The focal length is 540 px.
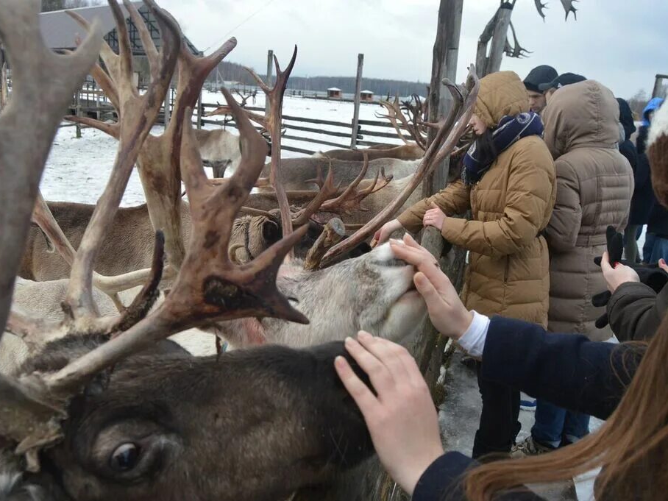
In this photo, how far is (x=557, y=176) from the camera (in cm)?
305

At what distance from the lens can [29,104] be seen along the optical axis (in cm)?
97

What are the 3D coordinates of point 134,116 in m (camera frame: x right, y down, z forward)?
(-0.76, -0.51, 2.05)

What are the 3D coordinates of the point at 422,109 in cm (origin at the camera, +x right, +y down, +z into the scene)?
(161, -255, 989)

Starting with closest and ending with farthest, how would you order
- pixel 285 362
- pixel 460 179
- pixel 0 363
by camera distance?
pixel 285 362, pixel 0 363, pixel 460 179

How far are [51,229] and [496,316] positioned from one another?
6.05ft

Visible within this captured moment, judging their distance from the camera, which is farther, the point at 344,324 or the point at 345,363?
the point at 344,324

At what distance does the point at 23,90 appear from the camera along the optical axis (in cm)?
97

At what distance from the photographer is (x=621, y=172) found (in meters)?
3.13

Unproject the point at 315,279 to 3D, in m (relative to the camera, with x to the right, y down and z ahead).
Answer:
(-0.09, 0.14, 2.72)

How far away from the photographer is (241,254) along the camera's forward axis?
3.58 metres

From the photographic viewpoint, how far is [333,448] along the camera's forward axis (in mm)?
1427

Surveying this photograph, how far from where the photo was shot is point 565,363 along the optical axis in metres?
1.62

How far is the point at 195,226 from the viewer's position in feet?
4.55

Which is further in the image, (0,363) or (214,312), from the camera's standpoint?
(0,363)

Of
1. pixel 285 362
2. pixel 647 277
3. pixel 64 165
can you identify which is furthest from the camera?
pixel 64 165

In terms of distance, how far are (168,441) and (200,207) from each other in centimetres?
60

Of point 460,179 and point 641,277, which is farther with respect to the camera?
point 460,179

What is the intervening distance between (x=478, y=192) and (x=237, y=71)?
5267 cm

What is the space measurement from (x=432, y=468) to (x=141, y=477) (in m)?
0.71

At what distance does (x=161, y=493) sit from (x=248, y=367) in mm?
381

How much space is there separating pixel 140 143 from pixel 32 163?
40.6 inches

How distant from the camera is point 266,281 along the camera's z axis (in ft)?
4.46
